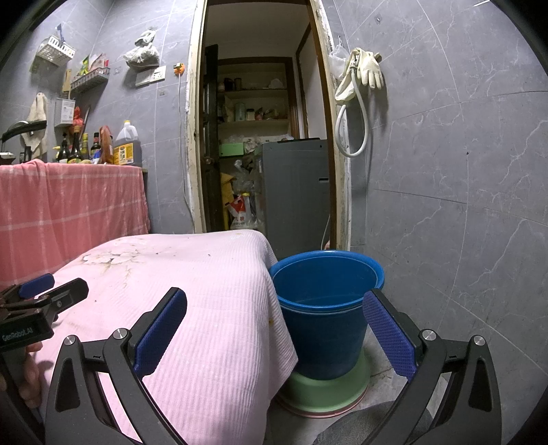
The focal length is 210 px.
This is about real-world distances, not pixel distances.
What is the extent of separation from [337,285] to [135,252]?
52.6 cm

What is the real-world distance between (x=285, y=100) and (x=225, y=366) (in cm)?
240.9

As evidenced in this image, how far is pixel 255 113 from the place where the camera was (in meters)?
2.03

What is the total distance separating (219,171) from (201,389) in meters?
1.77

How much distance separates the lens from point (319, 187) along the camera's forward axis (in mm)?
1354

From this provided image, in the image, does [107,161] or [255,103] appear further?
[255,103]

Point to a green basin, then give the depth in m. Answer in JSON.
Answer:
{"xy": [325, 390], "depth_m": 0.411}

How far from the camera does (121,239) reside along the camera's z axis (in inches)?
18.35

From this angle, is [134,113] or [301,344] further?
[134,113]

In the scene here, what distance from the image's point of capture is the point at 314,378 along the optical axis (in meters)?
0.42

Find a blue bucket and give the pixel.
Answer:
[325,301]

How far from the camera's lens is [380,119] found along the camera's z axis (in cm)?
75.0

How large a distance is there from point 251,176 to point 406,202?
4.691ft

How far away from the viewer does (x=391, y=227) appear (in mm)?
798

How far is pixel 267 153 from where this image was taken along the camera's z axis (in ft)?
4.09

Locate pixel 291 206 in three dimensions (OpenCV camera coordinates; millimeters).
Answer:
(124, -141, 1345)

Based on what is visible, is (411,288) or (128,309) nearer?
(128,309)

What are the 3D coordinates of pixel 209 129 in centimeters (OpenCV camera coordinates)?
(-53.1, -83.7, 160.1)

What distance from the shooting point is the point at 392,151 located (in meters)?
0.72
